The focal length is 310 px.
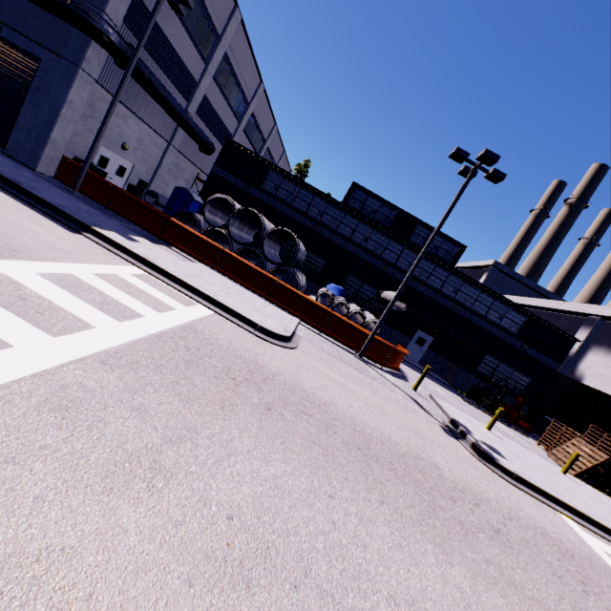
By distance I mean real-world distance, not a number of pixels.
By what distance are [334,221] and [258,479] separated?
2114 centimetres

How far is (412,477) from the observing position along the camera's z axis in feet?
20.7

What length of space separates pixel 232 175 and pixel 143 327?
19926mm

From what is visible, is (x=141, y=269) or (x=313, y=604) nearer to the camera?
(x=313, y=604)

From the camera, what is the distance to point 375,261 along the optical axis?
22984 millimetres

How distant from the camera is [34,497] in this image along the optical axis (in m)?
2.45

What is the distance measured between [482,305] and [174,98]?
24.8 metres

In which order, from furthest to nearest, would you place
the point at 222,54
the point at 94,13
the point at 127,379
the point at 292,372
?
the point at 222,54
the point at 94,13
the point at 292,372
the point at 127,379

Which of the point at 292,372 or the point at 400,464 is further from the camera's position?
the point at 292,372

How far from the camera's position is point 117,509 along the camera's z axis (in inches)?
106

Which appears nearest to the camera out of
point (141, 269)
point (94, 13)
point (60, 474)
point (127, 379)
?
point (60, 474)

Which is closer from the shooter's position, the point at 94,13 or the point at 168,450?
the point at 168,450

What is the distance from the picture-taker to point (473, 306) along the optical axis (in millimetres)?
22984

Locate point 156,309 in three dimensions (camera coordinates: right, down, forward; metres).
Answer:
(-3.54, 0.10, 7.23)

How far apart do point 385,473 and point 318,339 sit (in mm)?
7821

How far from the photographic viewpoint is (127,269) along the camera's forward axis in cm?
879

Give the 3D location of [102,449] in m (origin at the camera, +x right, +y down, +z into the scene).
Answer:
(-2.10, 1.49, 3.16)

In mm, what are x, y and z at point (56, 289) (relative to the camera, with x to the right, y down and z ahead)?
(-4589, -291, 5637)

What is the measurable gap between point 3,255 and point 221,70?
23848mm

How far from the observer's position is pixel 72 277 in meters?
6.45

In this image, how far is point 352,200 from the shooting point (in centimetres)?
2570

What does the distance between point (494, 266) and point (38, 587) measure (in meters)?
49.0

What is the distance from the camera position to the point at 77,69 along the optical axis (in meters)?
13.6
